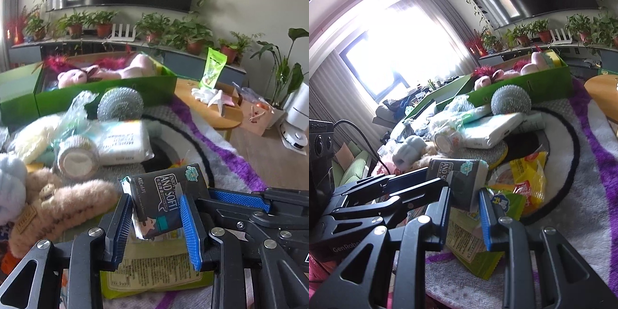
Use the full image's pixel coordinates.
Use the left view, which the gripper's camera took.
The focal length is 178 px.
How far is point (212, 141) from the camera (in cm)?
30.9
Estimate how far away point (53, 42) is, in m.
1.341
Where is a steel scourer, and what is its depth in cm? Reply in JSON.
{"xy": [120, 104], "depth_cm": 25.7}
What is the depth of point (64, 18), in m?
1.148
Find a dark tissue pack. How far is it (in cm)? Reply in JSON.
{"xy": [159, 203], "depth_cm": 11.9}
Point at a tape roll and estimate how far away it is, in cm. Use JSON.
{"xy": [77, 160], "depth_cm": 15.2}
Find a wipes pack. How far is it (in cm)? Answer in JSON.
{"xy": [121, 143], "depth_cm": 19.6}
